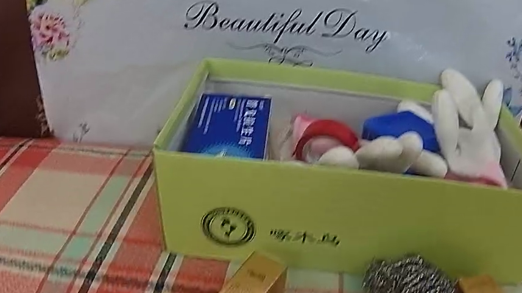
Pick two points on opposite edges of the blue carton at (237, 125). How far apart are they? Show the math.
Actual size ≈ 5.5 cm
Edges: (194, 122), (267, 128)
Size in pixels = √((267 - 194)² + (128 - 122)²) = 73 px
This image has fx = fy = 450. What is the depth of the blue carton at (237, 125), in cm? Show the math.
Distance = focal length × actual size / size in pixels = 450 × 5.5 / 73 = 33.9 cm
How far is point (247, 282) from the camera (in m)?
0.270
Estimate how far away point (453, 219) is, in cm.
27.7
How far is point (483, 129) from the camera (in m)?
0.359
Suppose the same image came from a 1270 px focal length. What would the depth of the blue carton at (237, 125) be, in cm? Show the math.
Distance = focal length × actual size / size in pixels = 1270 × 5.5 / 73 = 95.7 cm
